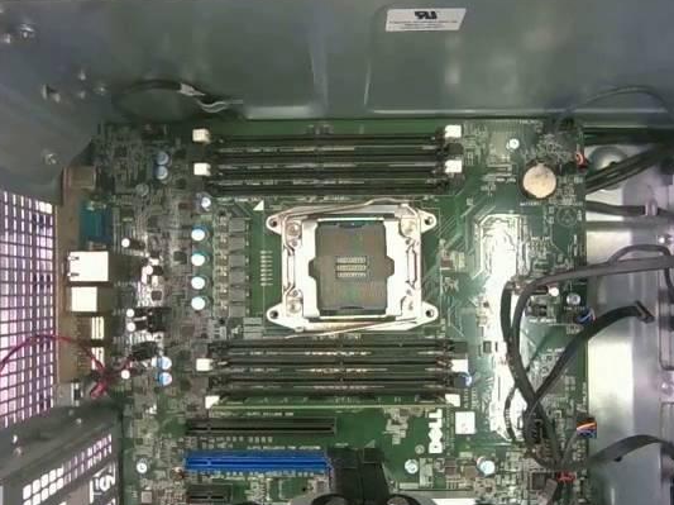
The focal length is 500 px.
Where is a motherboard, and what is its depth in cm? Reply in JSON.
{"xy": [310, 272], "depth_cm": 30.2}
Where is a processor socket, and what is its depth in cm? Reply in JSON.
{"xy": [349, 257], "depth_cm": 30.2}
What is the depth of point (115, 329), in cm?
30.5
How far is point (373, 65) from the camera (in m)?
0.24
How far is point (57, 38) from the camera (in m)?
0.20
